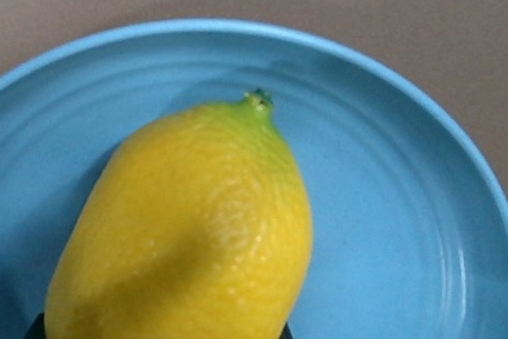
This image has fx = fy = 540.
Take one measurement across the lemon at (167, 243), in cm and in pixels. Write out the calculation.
True size: about 5.7 cm
Edge pixels: (86, 202), (292, 306)
Size in the image = sqrt((292 - 86)^2 + (306 - 202)^2) = 231 px
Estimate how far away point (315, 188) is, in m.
0.17
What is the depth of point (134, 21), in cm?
15.9
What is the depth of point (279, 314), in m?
0.13
